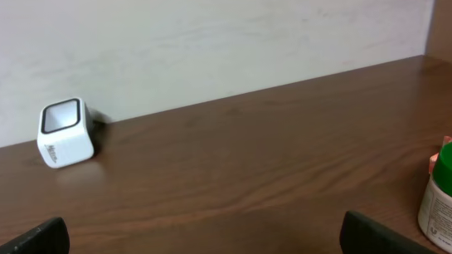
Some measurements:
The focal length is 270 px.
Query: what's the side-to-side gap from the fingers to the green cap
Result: 7.8 inches to the right.
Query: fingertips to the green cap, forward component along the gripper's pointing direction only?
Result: About 4.5 inches.
